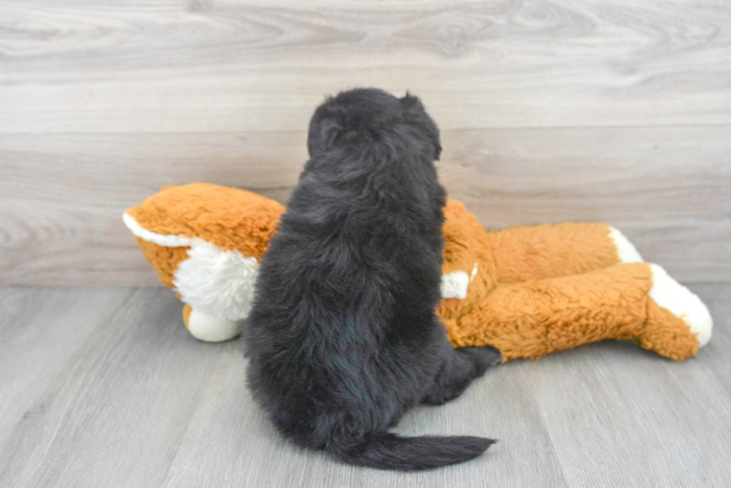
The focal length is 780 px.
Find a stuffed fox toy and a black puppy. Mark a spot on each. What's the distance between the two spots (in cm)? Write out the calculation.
Stuffed fox toy: pixel (477, 277), depth ≈ 69.7 cm
Black puppy: pixel (361, 291), depth ≈ 56.3 cm
Gap in the image plane ≈ 10.3 cm
Depth gap = 69.7 - 56.3 = 13.4 cm
Distance = √(gap in the image plane² + depth gap²) = √(10.3² + 13.4²) = 16.9 cm
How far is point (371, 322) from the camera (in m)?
0.56
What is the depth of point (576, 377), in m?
0.67
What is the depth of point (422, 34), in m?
0.72
